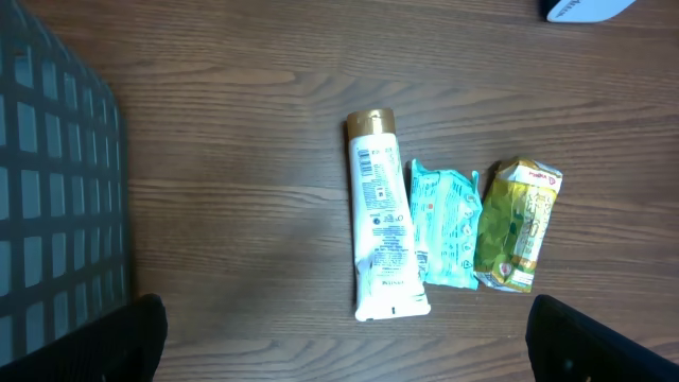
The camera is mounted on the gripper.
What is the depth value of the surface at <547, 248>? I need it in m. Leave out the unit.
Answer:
0.397
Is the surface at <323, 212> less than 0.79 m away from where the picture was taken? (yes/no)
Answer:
yes
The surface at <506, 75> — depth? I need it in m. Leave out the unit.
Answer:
0.398
